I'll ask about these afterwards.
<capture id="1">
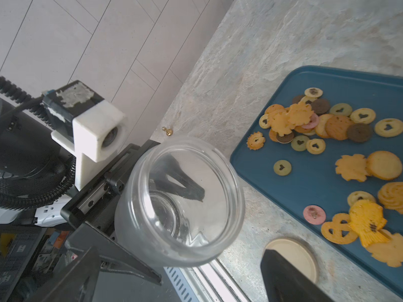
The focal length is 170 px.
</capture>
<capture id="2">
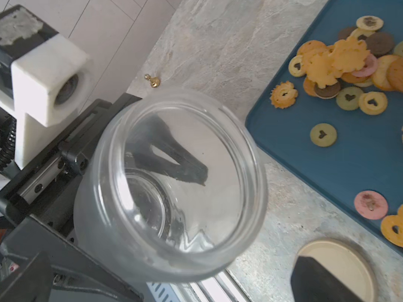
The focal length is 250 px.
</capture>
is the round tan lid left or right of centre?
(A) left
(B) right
(B) right
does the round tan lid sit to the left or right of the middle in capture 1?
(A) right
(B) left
(A) right
